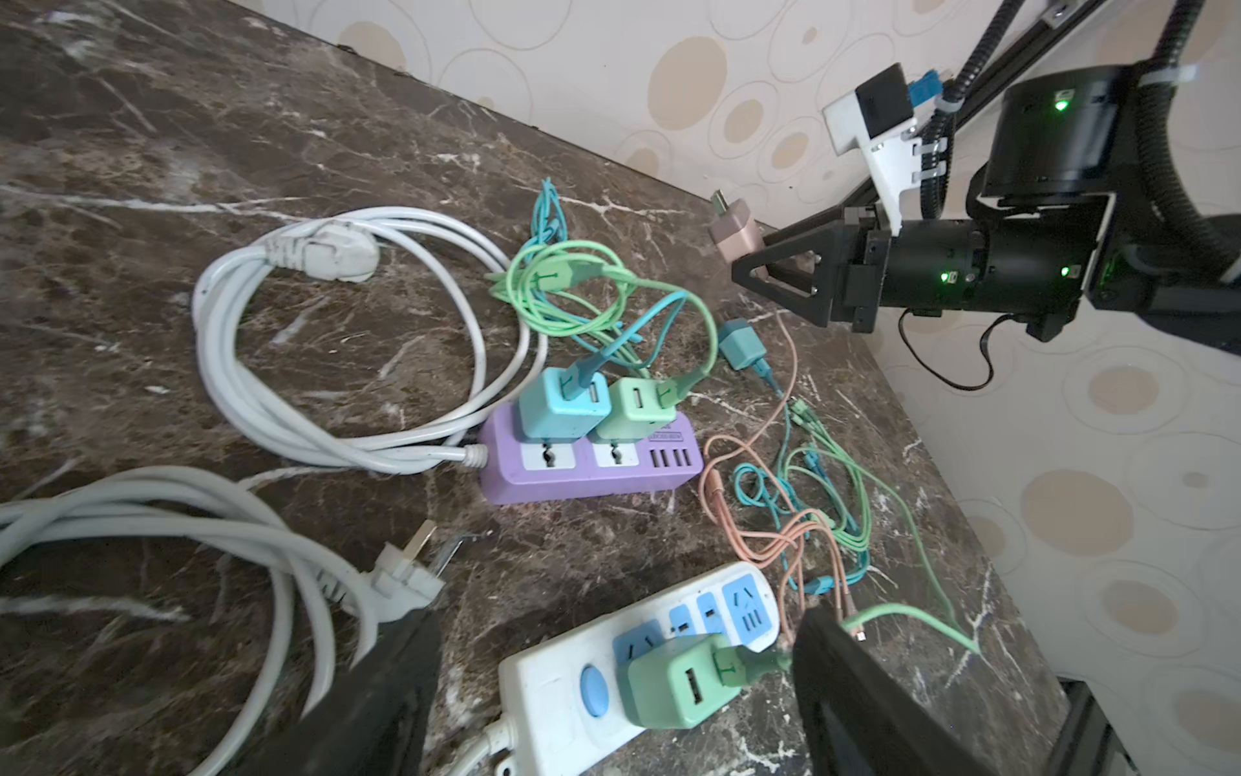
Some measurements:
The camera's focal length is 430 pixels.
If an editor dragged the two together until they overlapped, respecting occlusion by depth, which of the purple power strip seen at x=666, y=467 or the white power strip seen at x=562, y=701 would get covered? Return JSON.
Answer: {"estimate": "the purple power strip"}
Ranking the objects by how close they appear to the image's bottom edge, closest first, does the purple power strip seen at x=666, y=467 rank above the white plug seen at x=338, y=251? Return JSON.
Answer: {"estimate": "yes"}
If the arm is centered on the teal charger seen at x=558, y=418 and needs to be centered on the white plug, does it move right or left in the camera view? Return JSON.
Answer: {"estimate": "left"}
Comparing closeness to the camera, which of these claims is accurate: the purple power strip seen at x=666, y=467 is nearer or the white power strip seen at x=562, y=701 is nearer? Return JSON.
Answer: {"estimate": "the white power strip is nearer"}
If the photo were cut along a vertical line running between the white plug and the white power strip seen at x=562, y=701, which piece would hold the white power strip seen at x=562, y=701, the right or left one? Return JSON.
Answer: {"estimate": "right"}
